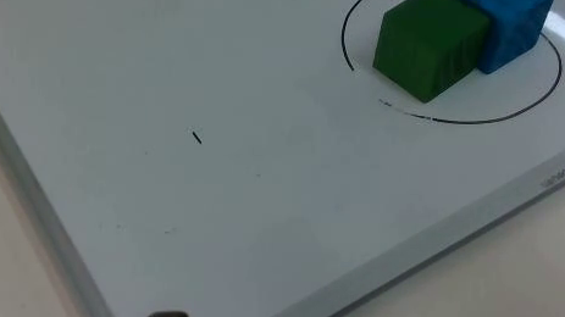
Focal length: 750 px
What's the green cube seen at [432, 34]'s width, in millimetres? 73
Find the real distance, not the image one, between the green cube seen at [432, 34] and the circle seen at [519, 87]. (in millimetres) 84
Depth of the blue cube seen at [516, 1] from the viewer, in millimetres? 500
